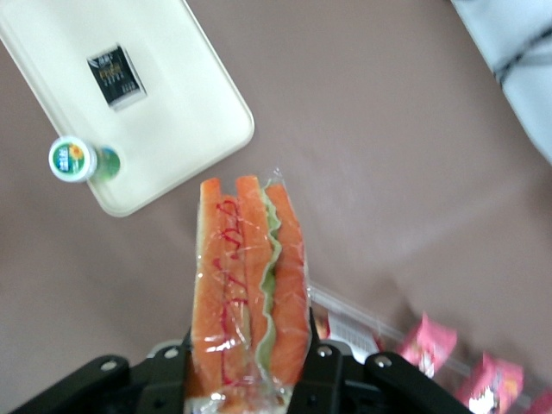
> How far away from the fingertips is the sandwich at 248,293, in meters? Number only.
0.040
